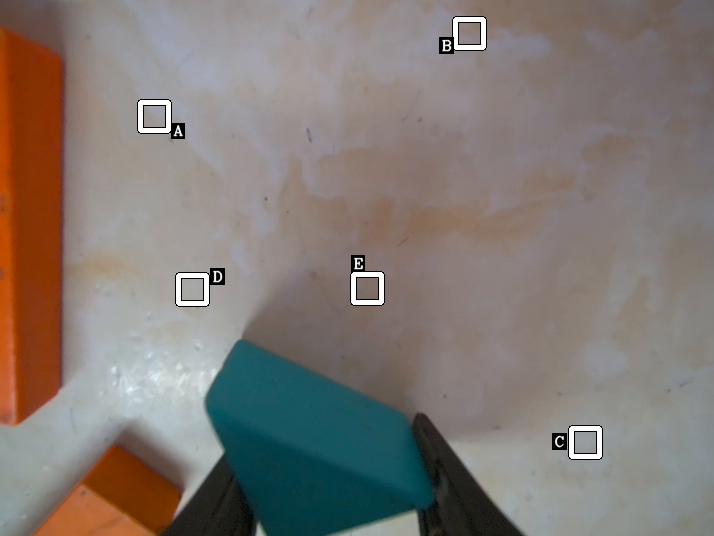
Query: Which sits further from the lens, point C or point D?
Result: My answer is point C.
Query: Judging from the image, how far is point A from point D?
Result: My estimate is 1.7 inches.
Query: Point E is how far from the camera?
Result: I'd estimate 3.6 inches.
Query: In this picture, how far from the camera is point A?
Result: Its depth is about 2.9 inches.
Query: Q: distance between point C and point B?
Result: I get 5.1 inches.
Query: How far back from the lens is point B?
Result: About 3.2 inches.
